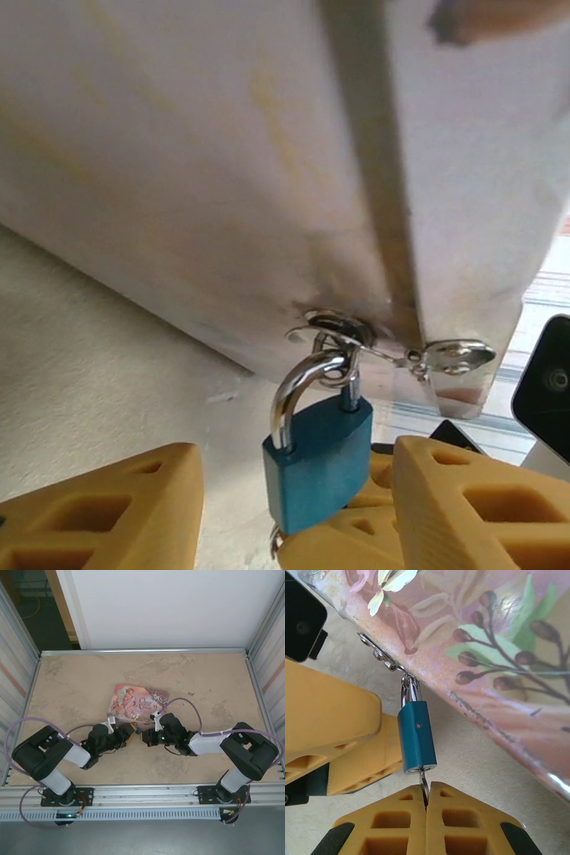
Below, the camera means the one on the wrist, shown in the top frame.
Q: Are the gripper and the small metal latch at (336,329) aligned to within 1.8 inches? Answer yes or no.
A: Yes
